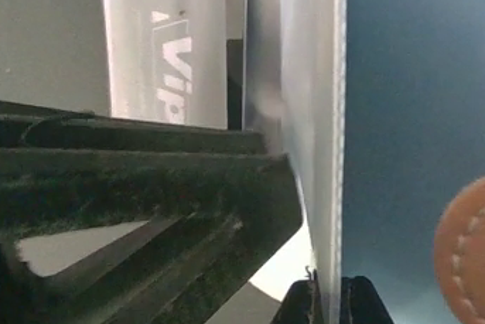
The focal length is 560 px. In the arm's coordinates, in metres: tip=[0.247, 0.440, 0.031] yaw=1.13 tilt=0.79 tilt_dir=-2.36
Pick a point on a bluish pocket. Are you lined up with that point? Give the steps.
Bluish pocket: pixel (477, 43)
Going straight down, the gripper lands at: (406, 264)
Gap right in the picture ≈ 0.014 m
Gap up in the picture ≈ 0.044 m
Picture right, in the arm's axes = (cos(yaw), sin(yaw)) = (cos(1.13), sin(1.13)) = (0.427, 0.904)
Picture up, in the arm's axes = (-sin(yaw), cos(yaw)) = (-0.904, 0.427)
Move = gap right × picture right + gap up × picture up = 0.014 × (0.427, 0.904) + 0.044 × (-0.904, 0.427) = (-0.034, 0.031) m
Goal = tip + move = (0.247, 0.440) + (-0.034, 0.031) = (0.213, 0.471) m
Distance to move = √((-0.034)² + 0.031²) = 0.046 m
Lined up (within 0.02 m)? 0.046 ≥ 0.02, so no
